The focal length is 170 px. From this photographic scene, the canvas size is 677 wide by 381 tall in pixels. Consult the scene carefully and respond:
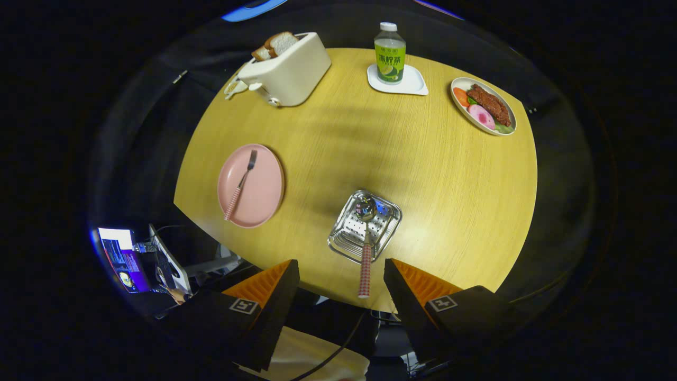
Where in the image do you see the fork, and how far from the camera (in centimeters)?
(240, 184), 36.5 centimeters

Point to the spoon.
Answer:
(365,249)

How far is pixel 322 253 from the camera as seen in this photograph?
334 millimetres

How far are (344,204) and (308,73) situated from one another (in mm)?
351

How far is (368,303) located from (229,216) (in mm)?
393

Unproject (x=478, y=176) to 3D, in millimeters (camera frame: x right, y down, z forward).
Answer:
(282, -51, 278)

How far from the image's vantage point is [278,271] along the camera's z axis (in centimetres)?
11.7

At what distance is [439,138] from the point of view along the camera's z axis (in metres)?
0.298

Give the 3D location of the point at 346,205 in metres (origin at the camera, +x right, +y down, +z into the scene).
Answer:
(0.006, 0.015, 0.315)

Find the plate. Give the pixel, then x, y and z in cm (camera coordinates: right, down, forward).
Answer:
(264, 198), at (-17.6, 0.2, 36.2)

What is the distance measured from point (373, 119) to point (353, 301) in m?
0.453

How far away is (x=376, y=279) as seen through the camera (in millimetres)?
310

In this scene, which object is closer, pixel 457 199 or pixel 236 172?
pixel 457 199

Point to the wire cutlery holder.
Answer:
(344, 235)

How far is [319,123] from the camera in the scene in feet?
1.149

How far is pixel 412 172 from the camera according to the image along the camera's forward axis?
1.009 feet

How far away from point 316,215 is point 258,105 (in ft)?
1.318

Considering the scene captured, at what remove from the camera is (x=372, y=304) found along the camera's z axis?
1.012ft

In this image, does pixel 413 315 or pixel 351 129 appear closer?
pixel 413 315

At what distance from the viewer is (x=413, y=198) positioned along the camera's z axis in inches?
12.01

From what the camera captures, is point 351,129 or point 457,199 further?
point 351,129
